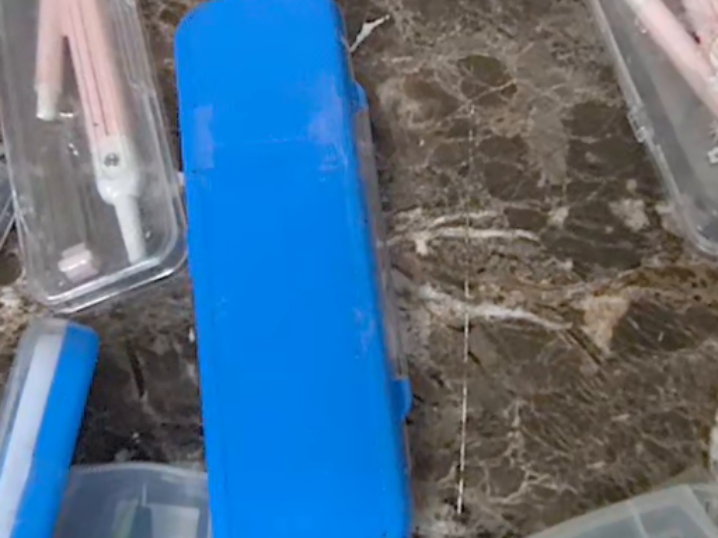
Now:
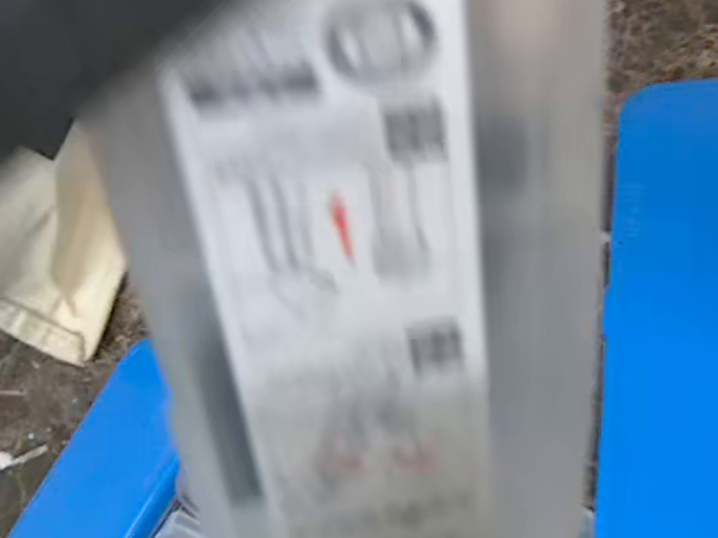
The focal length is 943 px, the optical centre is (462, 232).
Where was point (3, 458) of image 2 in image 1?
out of view
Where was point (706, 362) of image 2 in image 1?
[302, 274]
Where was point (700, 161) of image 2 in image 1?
[267, 70]
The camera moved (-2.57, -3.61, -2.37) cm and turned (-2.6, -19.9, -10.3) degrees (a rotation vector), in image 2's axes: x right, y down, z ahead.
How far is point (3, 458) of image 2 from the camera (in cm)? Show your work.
In image 1: out of view, so can't triangulate
Estimated depth ~ 39.3 cm
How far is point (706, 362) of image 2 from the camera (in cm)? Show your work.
In image 1: (302, 274)
Lens distortion: small, but non-square pixels can throw off triangulation
Estimated depth ~ 27.3 cm
